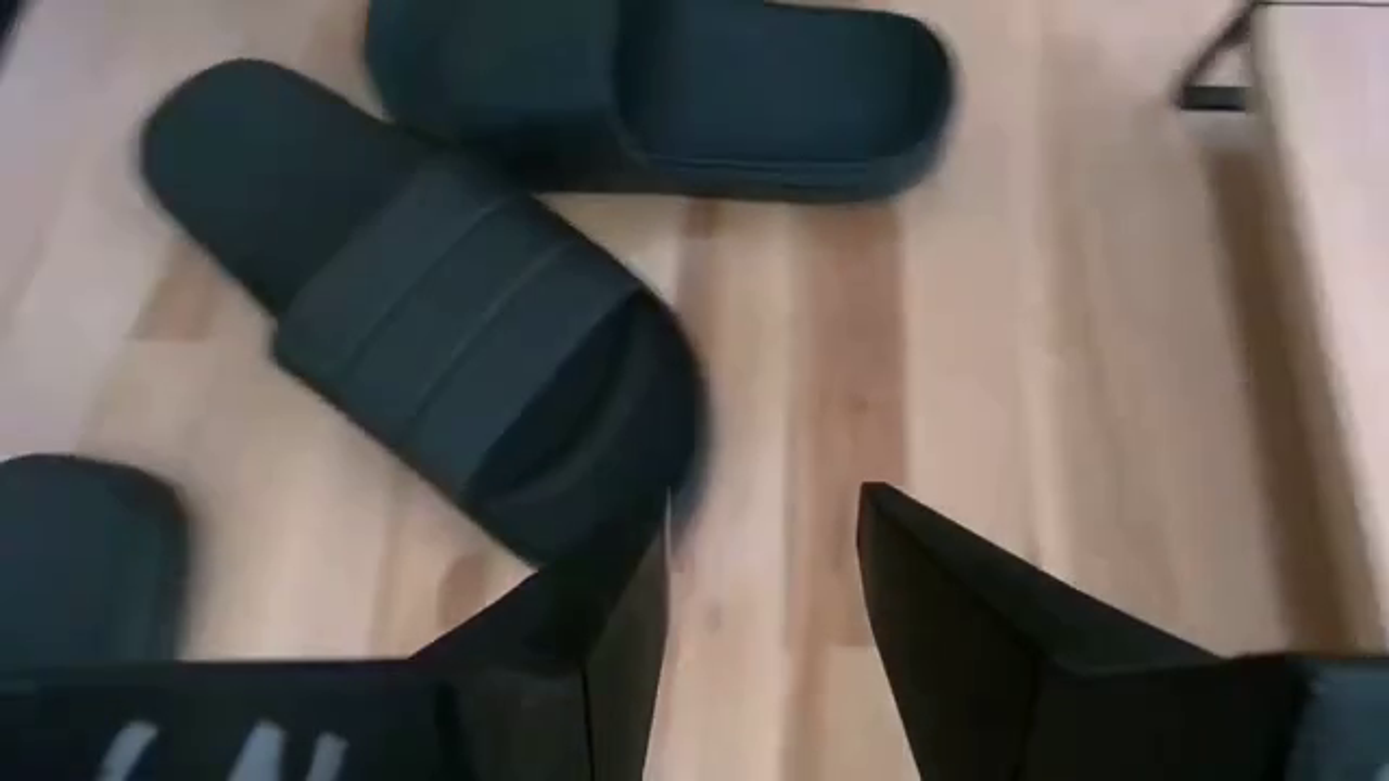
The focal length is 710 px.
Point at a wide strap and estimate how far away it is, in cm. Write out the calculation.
Location: (437, 324)
Opposite edges: (359, 423), (540, 207)
Size in the image = √((540 − 359)² + (423 − 207)²) = 282 px
Real size ≈ 8.6 cm
Distance = focal length × real size / size in the image = 710 × 8.6 / 282 = 21.7 cm
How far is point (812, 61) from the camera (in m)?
0.261
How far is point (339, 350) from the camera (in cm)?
20.2
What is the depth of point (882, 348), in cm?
26.2
